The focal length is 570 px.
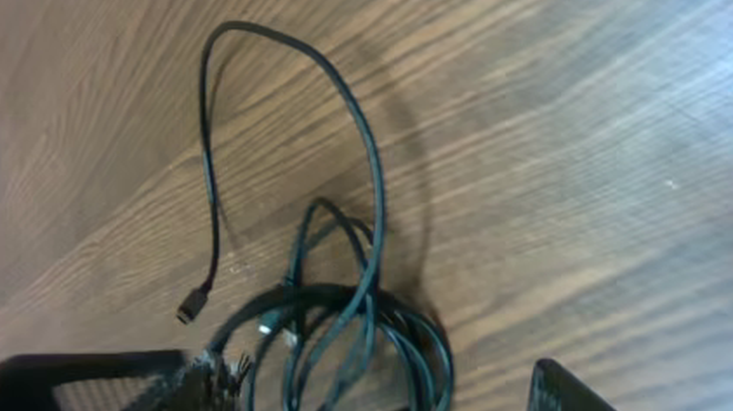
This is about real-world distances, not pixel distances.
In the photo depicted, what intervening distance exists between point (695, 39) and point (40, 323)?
711 mm

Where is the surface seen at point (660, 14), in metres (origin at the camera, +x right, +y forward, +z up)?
(0.109, 0.200, 0.071)

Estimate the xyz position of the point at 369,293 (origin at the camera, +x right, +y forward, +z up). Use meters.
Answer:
(0.002, 0.293, -0.045)

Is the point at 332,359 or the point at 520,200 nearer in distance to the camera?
the point at 520,200

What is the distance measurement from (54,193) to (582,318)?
1.770 ft

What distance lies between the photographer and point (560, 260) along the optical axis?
243 mm

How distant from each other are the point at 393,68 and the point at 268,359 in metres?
0.22

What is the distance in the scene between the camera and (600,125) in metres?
0.22

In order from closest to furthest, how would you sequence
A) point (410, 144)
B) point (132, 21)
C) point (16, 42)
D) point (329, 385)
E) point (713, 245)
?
point (713, 245)
point (410, 144)
point (329, 385)
point (132, 21)
point (16, 42)

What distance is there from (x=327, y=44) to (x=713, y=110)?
0.634ft

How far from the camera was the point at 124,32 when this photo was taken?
0.45 metres

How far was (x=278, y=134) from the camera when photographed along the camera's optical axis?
0.35 metres

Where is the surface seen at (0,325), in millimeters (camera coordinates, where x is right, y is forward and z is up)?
(-481, 767, -157)

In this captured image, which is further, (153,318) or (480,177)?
(153,318)

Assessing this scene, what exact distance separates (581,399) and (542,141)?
0.582 ft

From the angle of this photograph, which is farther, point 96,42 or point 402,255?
point 96,42

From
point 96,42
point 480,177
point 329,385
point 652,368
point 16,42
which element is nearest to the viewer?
point 652,368

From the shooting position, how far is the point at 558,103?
23.1cm

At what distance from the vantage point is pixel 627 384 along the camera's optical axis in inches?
9.16

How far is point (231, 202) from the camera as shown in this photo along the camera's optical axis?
1.278 ft

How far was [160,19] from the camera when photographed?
0.41m

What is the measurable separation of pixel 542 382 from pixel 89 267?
0.56 meters

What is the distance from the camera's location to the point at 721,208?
0.20 metres
